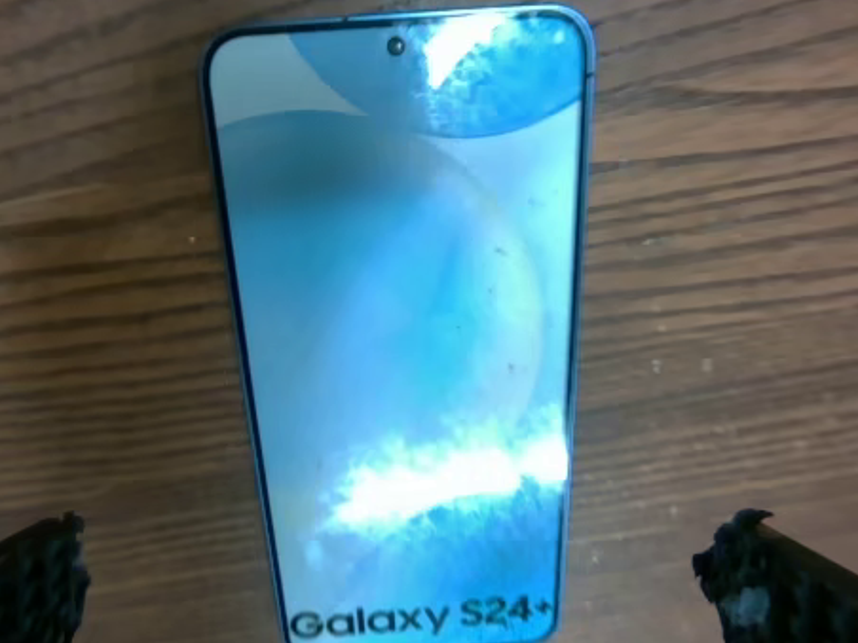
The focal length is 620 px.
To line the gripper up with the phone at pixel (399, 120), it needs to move 0.5cm right.
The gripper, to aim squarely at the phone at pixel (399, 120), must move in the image up.
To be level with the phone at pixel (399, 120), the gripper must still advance 5.5cm.
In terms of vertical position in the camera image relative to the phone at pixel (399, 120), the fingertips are further down.
